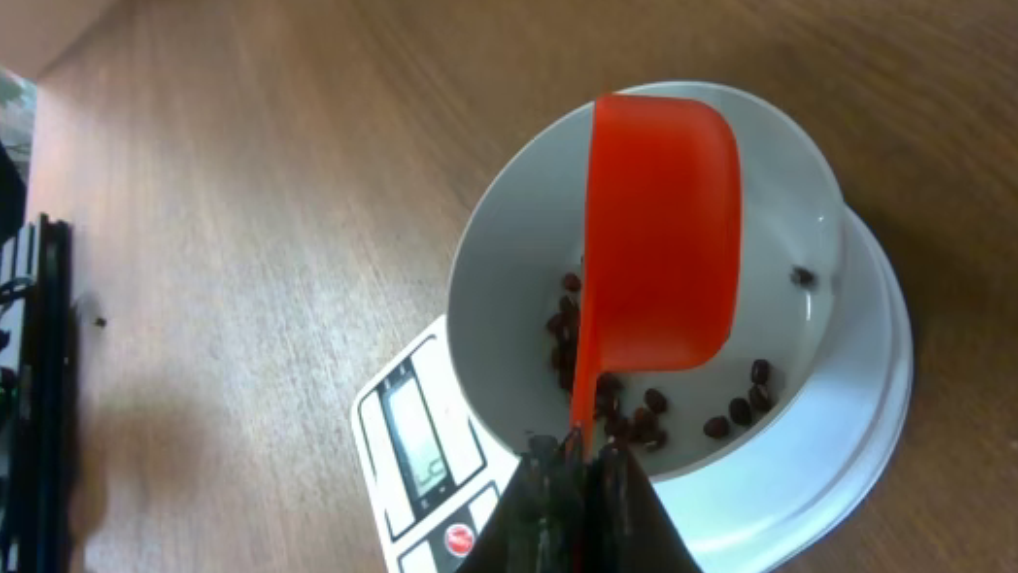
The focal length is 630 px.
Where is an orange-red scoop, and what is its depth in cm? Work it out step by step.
Position in the image: (663, 218)
Edges: (585, 265), (736, 276)
Size in the image = √((736 - 585)² + (276 - 265)²) = 151 px
True size ≈ 2.8 cm
Distance from the camera = focal length · true size / size in the image = 630 · 2.8 / 151 = 11.7 cm
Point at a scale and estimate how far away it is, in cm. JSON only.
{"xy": [783, 486], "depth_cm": 17.8}
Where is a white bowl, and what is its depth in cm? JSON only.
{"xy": [521, 247], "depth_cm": 21.7}
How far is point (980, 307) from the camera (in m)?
0.209
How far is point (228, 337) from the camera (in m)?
0.382
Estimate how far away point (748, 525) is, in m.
0.178
